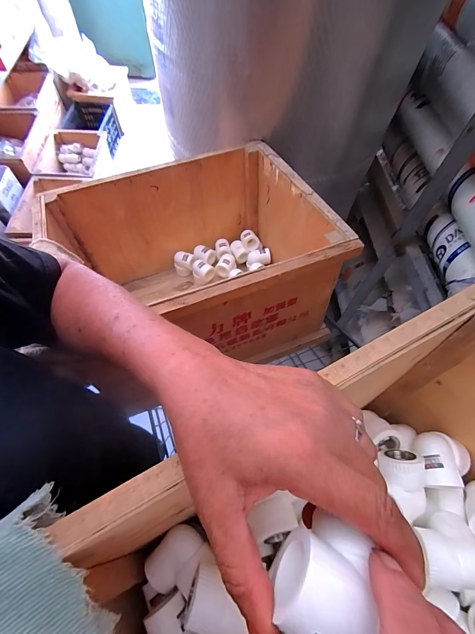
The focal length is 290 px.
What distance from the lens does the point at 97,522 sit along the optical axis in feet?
0.50

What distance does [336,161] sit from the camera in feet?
2.96

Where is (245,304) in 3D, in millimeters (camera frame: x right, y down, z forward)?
(12, -18, 418)

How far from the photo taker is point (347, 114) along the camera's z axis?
2.569ft

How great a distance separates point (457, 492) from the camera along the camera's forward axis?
291 millimetres

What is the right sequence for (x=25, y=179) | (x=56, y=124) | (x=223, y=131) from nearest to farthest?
1. (x=223, y=131)
2. (x=25, y=179)
3. (x=56, y=124)

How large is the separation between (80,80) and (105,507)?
276.6 cm

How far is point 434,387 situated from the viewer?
31.3 centimetres

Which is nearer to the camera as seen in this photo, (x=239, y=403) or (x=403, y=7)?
(x=239, y=403)

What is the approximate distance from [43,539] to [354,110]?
99.1 centimetres

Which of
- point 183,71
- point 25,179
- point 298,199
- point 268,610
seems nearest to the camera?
point 268,610

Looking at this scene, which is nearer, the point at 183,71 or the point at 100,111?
the point at 183,71

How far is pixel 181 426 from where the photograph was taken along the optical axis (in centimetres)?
15.0

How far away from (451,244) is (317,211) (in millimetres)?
461

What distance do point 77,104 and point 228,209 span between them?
7.401 ft

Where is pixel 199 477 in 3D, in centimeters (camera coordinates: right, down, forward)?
(-1.8, 7.7, 14.1)

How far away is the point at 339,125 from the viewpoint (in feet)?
2.68

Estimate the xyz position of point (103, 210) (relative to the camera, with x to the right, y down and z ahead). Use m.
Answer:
(-0.254, -0.202, 0.554)

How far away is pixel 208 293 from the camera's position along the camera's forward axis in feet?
1.16

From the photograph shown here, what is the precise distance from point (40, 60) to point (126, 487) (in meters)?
2.88

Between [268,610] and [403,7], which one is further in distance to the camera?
[403,7]

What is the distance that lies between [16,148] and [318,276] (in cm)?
216.4

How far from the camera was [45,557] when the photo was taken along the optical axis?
14.2cm
